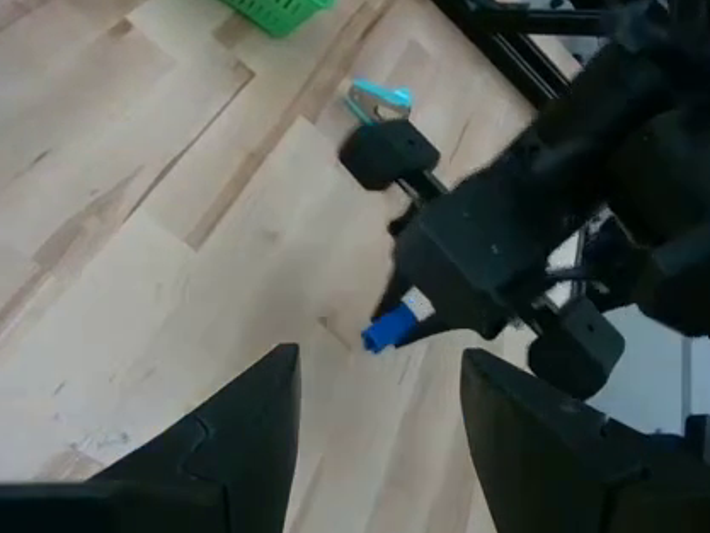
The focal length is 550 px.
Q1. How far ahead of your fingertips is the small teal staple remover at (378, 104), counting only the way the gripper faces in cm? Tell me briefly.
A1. About 38.8 cm.

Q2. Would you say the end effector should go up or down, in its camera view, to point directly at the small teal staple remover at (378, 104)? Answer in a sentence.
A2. Camera frame says up.

